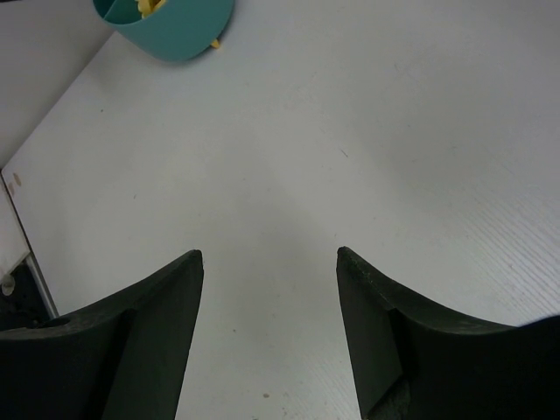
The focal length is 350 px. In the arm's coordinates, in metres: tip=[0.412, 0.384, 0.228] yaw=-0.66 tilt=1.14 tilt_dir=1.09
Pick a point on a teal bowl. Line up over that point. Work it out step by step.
Teal bowl: at (184, 28)
Going straight down, the gripper lands at: (351, 276)
Gap right in the image ~ -0.160 m
Gap up in the image ~ 0.276 m
Image right, in the arm's axes = (cos(yaw), sin(yaw)) = (cos(-0.66), sin(-0.66)) = (0.790, -0.613)
Image up, in the arm's axes = (-sin(yaw), cos(yaw)) = (0.613, 0.790)
Move = gap right * image right + gap up * image up = -0.160 * (0.790, -0.613) + 0.276 * (0.613, 0.790) = (0.043, 0.316) m
New position = tip + move = (0.412, 0.384) + (0.043, 0.316) = (0.455, 0.700) m
Distance to move = sqrt(0.043**2 + 0.316**2) = 0.319 m
Lined up already (within 0.02 m)? 0.319 >= 0.02, so no
